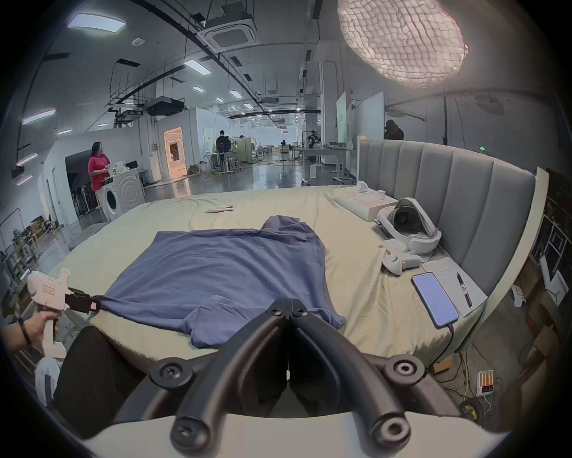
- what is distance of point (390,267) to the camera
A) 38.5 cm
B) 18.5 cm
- A) 38.5 cm
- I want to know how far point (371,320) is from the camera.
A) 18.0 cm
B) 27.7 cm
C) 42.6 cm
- B) 27.7 cm
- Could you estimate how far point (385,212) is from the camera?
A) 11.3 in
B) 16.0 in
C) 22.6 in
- C) 22.6 in
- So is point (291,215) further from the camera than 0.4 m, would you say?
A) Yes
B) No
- A) Yes
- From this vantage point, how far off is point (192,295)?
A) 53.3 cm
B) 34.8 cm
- B) 34.8 cm
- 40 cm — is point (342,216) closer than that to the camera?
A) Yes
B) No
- B) No
